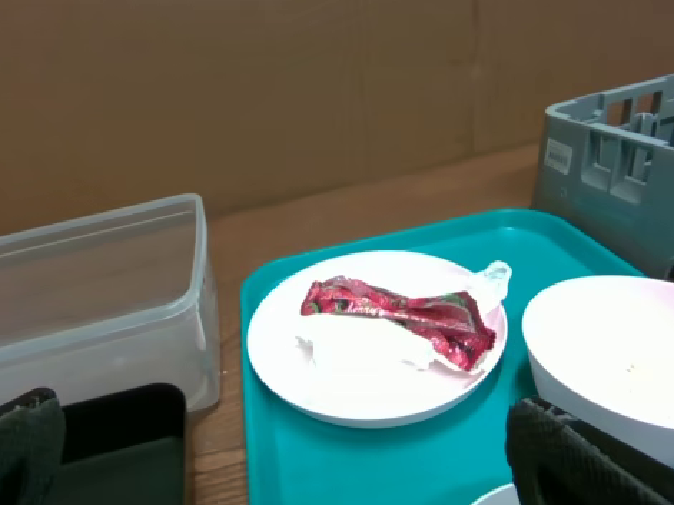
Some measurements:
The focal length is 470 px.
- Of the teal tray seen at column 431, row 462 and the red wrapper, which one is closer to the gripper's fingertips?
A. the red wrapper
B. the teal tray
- B
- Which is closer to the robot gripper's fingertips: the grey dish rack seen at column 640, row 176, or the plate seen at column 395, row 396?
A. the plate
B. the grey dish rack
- A
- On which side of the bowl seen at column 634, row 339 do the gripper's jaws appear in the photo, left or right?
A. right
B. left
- B
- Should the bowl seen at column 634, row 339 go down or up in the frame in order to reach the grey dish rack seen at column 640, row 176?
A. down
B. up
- B
